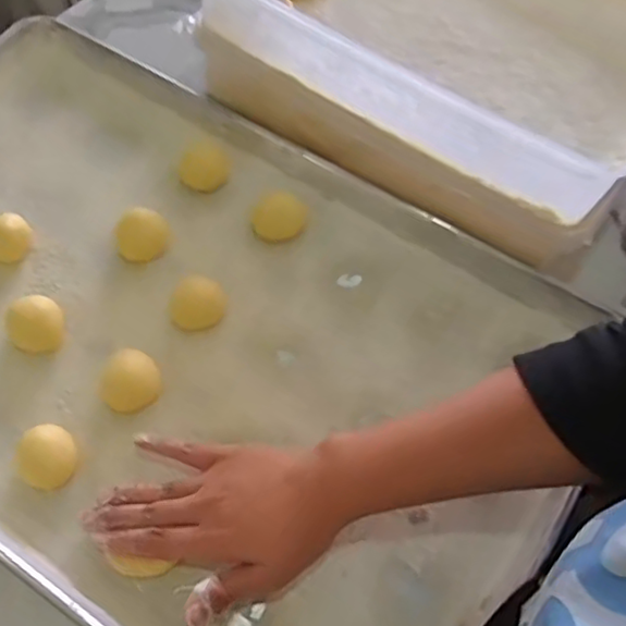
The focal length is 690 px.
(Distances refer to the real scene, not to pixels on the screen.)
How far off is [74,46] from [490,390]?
0.488m

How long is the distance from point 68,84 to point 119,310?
248 mm

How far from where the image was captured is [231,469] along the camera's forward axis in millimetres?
427

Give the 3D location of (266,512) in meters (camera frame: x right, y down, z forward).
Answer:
(-0.029, 0.121, 0.411)

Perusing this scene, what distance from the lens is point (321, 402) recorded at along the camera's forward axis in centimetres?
50.8

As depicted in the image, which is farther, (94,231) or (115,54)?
(115,54)

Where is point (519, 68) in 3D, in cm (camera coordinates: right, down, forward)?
(15.8, -19.1, 59.8)

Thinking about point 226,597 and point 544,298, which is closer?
point 226,597

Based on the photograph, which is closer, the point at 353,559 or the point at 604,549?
the point at 604,549

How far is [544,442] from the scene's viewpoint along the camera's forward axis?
1.284 ft

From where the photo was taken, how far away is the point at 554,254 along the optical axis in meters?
0.546

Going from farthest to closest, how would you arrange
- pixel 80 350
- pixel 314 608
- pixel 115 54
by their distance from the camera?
1. pixel 115 54
2. pixel 80 350
3. pixel 314 608

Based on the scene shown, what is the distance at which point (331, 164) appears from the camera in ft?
1.940

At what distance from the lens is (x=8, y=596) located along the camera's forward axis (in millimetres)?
413

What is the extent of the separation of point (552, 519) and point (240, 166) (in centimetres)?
37.3

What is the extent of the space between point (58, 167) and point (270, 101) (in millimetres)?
189

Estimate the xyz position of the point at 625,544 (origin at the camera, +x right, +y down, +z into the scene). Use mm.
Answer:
(107, 82, 258)

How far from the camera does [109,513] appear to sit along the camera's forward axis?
429 mm

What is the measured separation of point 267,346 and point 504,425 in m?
0.189

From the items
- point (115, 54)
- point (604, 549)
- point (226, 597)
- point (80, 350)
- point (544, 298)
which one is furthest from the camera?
point (115, 54)

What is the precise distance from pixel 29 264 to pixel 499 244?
1.203 feet

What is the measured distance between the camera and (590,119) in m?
0.588

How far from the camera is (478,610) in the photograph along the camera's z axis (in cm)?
45.5
